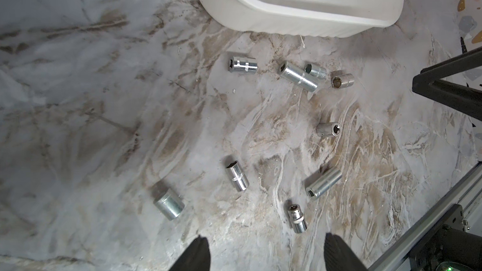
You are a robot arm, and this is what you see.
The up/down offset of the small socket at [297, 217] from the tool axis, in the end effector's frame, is 9.7 cm down.
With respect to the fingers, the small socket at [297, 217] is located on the right.
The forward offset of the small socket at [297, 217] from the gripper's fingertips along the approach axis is 10.0 cm.
